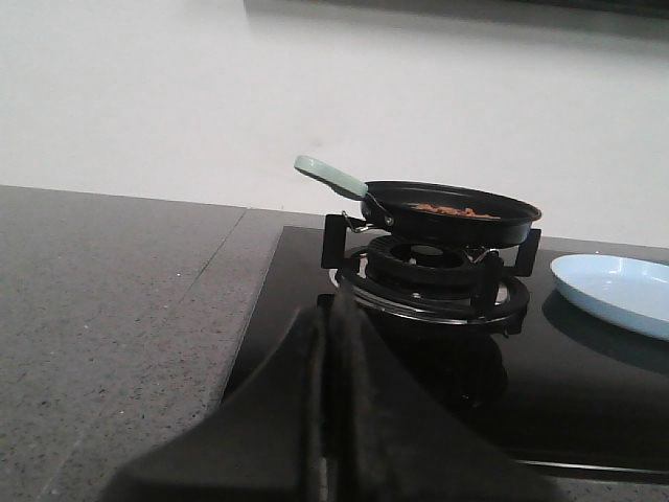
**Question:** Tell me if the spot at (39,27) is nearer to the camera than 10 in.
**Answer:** no

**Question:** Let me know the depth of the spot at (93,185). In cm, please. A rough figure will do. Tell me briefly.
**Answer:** Along the camera's viewing axis, the spot at (93,185) is 73 cm out.

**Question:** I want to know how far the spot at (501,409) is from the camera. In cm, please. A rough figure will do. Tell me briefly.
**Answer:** The camera is separated from the spot at (501,409) by 30 cm.

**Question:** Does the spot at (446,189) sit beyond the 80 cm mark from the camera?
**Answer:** no

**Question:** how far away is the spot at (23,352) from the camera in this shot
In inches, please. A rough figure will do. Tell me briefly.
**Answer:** The range from the camera to the spot at (23,352) is 13 in.

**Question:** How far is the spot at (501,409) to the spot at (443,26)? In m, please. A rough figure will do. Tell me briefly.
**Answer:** Going straight from the spot at (501,409) to the spot at (443,26) covers 0.53 m.

